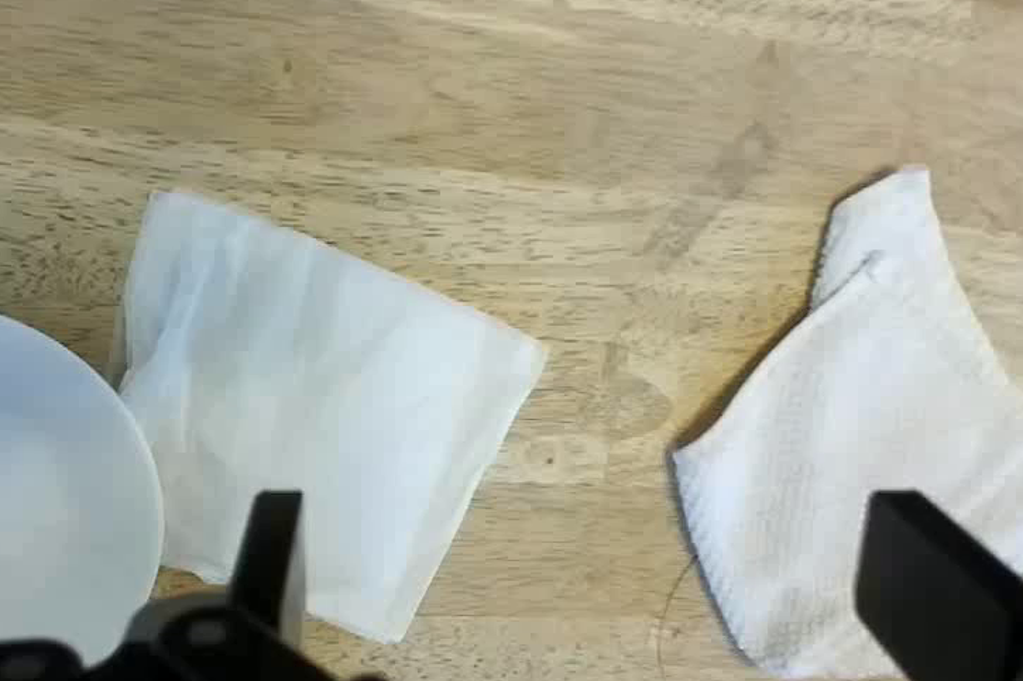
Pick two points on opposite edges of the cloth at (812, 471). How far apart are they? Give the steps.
Physical size ≈ 16.5 cm
Opposite edges: (695, 548), (993, 354)
Apparent size = √((993 - 695)² + (548 - 354)²) = 356 px
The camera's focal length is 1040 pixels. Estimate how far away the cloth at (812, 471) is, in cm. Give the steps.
Depth = focal length · physical size / apparent size = 1040 · 16.5 / 356 = 48.2 cm
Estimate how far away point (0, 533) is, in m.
0.40
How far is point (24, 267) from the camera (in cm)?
37.9
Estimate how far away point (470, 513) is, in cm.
44.2
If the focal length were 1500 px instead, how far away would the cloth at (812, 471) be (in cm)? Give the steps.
Depth = focal length · physical size / apparent size = 1500 · 16.5 / 356 = 69.5 cm
